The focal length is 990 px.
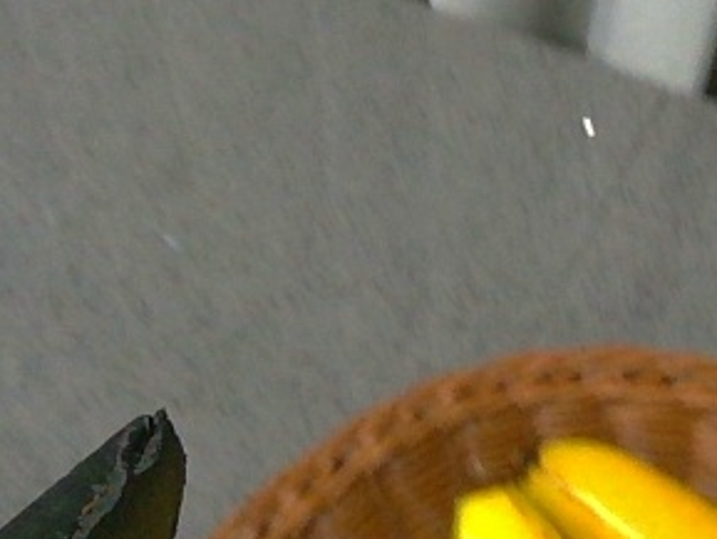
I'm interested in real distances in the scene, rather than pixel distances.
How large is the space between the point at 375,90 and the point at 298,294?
128 millimetres

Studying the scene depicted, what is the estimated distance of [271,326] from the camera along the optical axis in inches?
15.39

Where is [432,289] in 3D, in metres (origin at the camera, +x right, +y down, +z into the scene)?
(0.030, 0.008, 0.398)

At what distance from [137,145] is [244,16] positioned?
10.4 centimetres

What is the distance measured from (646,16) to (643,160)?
3.08 inches

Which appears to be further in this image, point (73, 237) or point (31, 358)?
point (73, 237)

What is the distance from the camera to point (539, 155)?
0.448m

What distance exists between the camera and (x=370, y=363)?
0.377m

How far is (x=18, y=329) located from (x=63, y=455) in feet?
0.200

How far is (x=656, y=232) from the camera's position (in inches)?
16.30

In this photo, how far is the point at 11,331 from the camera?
0.394 m

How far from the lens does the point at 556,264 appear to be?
0.404m

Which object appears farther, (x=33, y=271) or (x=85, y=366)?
(x=33, y=271)

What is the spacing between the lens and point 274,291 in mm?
402

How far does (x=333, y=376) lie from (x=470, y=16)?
0.776 feet

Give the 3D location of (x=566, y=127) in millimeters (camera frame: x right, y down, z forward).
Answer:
(99, -67, 458)

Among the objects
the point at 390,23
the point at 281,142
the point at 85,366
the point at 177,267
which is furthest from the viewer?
the point at 390,23

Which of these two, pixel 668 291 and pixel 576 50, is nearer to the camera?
pixel 668 291

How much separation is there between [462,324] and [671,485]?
12.0 cm

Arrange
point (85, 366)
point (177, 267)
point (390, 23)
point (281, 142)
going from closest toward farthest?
point (85, 366), point (177, 267), point (281, 142), point (390, 23)

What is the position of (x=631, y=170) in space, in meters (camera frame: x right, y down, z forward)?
(0.125, -0.045, 0.440)

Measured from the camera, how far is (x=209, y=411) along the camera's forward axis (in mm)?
368

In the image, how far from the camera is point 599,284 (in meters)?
0.396
